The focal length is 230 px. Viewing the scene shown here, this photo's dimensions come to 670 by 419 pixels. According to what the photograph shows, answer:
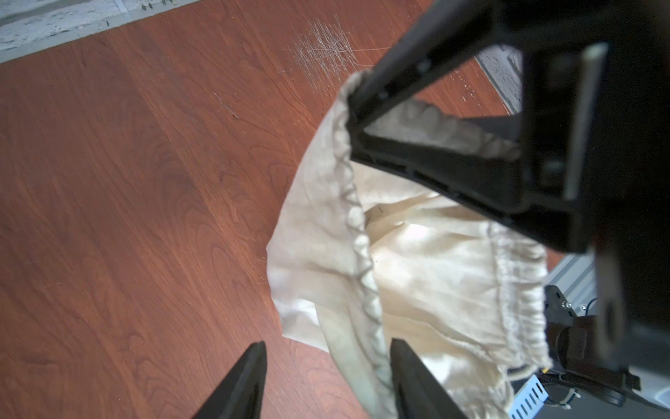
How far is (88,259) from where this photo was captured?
0.305 metres

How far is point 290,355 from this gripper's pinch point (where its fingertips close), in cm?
27.1

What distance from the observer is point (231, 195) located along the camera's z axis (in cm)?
35.2

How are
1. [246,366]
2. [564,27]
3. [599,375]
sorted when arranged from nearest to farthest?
[564,27] → [246,366] → [599,375]

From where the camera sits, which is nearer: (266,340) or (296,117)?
(266,340)

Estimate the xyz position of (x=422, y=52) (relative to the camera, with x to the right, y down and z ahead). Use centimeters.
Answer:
(2.5, -4.2, 6.5)

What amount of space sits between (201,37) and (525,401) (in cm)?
75.8

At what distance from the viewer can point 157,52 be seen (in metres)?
0.373

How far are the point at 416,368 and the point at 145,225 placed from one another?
0.378 meters

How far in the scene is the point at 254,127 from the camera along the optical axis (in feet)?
1.240

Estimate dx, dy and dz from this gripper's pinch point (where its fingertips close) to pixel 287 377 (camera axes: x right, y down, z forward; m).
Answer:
(-0.058, 0.156, 0.226)

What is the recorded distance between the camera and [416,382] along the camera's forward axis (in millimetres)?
69

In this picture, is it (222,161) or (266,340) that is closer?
(266,340)

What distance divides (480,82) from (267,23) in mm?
428

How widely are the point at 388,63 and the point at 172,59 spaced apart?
44.7 centimetres

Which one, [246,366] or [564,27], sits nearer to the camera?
[564,27]

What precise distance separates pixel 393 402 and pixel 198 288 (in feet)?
1.023

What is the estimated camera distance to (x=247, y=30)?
0.408 metres

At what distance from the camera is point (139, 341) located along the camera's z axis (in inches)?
11.72

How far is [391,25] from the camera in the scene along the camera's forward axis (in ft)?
1.526

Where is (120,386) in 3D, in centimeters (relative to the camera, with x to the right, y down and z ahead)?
(-25.6, 19.4, 28.6)

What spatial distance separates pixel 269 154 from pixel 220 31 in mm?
221

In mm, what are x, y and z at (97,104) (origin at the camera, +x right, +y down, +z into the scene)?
(-339, -153, 342)

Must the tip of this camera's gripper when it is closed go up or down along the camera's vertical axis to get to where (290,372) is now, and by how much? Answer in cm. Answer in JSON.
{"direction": "down", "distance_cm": 15.0}

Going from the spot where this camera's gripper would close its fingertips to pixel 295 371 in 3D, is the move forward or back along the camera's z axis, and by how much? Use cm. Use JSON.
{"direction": "forward", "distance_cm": 22.9}

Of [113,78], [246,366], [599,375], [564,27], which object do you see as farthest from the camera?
[113,78]

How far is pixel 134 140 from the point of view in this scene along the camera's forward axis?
0.342 m
